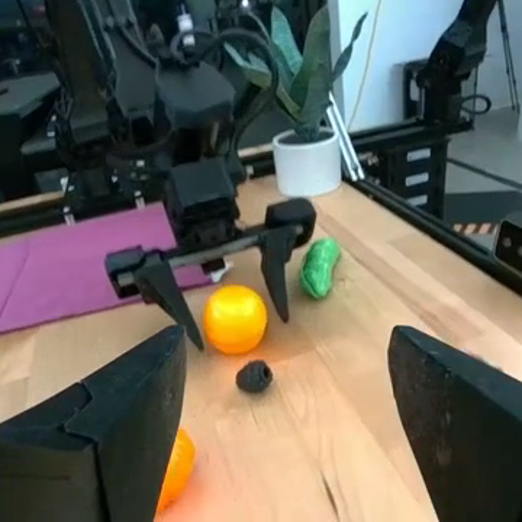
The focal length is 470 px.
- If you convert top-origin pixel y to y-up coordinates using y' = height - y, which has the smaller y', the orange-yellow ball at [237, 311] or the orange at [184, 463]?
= the orange
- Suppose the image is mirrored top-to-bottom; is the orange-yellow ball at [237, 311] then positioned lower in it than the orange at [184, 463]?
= yes
